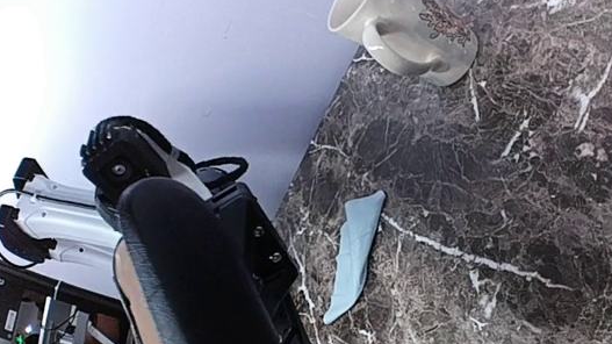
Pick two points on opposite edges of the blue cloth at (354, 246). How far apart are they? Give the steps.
Actual size ≈ 14.5 cm
Endpoints: (337, 319), (366, 197)
Apparent size = √((366 − 337)² + (319 − 197)²) = 125 px
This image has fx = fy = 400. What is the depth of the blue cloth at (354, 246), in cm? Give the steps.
Depth = focal length × actual size ÷ apparent size = 400 × 14.5 ÷ 125 = 46.4 cm
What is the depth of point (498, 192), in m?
0.307
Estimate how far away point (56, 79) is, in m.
0.567
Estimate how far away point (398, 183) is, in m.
0.432
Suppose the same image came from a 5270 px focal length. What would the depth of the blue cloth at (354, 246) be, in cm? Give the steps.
Depth = focal length × actual size ÷ apparent size = 5270 × 14.5 ÷ 125 = 611.3 cm
